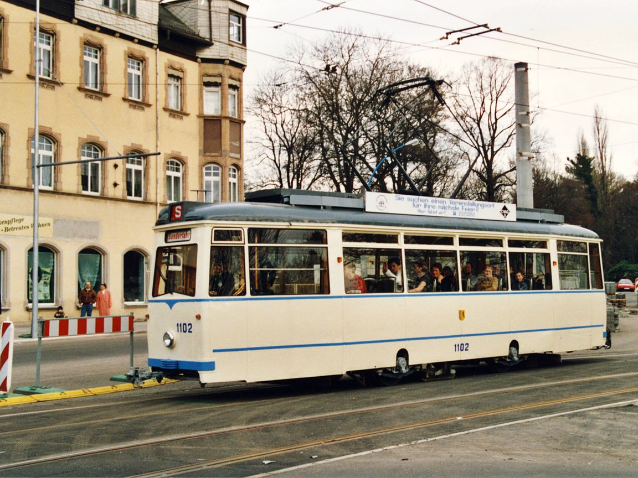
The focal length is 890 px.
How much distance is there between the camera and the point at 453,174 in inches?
2156

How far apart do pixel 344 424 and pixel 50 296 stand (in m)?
25.1

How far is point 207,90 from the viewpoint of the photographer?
1583 inches

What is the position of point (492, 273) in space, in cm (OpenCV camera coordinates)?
(329, 66, 1675)

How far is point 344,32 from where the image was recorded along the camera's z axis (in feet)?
134

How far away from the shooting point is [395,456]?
27.7ft

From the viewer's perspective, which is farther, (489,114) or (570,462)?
(489,114)

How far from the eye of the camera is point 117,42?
36.2 metres

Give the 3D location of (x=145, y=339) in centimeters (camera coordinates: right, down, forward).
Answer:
(-546, 319, 2809)

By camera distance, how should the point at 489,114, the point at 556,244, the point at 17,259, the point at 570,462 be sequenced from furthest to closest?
the point at 489,114, the point at 17,259, the point at 556,244, the point at 570,462

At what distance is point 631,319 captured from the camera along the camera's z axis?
39.4m

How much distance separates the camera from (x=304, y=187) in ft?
162

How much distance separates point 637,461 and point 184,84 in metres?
33.4

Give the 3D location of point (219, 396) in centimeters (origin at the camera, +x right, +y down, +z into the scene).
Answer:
(-156, 247, 1389)

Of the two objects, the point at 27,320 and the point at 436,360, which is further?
the point at 27,320

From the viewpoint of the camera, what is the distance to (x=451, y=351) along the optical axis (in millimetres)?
15793

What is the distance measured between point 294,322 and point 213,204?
213cm

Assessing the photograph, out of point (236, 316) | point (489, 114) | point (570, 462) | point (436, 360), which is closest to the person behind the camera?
point (570, 462)

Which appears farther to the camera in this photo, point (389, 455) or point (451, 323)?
point (451, 323)

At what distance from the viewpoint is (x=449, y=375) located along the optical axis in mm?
16386

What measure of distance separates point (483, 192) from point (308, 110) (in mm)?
18442

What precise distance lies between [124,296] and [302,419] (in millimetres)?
26686

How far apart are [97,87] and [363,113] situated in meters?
15.3
